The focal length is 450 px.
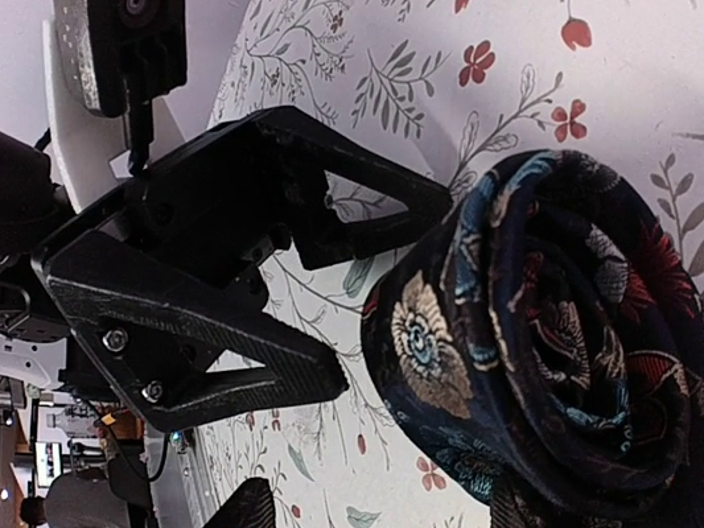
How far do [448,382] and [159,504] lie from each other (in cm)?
83.9

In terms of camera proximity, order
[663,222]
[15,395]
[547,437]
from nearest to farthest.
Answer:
[547,437]
[663,222]
[15,395]

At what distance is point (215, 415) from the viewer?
0.118 m

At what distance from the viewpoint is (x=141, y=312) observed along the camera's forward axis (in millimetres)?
98

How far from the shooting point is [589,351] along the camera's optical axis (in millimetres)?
70

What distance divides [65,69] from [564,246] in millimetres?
138

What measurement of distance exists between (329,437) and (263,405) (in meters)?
0.097

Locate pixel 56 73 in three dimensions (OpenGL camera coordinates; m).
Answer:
(-0.090, 0.057, -0.108)

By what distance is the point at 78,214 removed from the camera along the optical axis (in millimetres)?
128

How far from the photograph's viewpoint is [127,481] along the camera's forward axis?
223.4 centimetres

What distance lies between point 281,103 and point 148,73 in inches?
7.07

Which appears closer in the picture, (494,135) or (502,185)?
(502,185)

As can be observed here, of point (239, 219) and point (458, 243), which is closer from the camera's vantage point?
point (458, 243)

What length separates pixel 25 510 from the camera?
215.8 cm

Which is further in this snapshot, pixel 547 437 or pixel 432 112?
pixel 432 112

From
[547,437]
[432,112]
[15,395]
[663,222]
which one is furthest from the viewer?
[15,395]

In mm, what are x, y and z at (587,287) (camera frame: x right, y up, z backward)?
(43, -4, -74)

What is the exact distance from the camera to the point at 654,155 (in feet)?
0.274

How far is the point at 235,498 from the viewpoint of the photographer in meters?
0.080

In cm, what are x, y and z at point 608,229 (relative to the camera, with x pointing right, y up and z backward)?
(5.0, 0.7, -7.9)

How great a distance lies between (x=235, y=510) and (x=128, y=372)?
6.0cm

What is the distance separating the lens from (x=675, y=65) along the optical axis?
7.7cm

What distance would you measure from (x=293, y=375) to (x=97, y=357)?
0.202 feet
